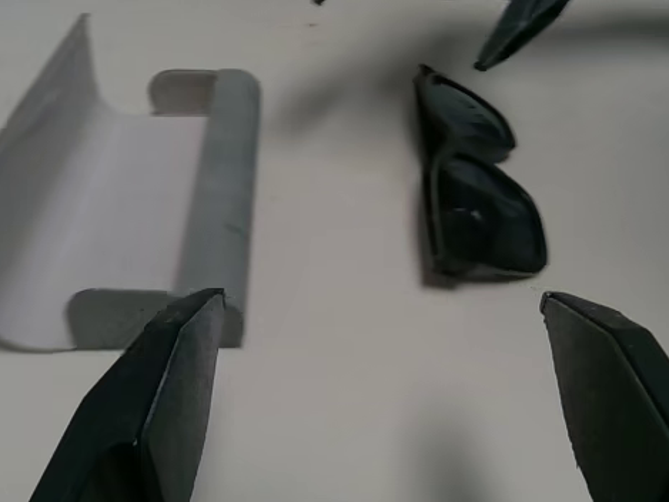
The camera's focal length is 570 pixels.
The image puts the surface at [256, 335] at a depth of 190 millimeters.
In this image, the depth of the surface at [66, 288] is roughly 196 millimeters.
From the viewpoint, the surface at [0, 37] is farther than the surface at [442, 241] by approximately 151 millimeters.
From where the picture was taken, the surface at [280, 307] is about 200 millimeters away.
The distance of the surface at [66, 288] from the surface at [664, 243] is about 233 millimeters.
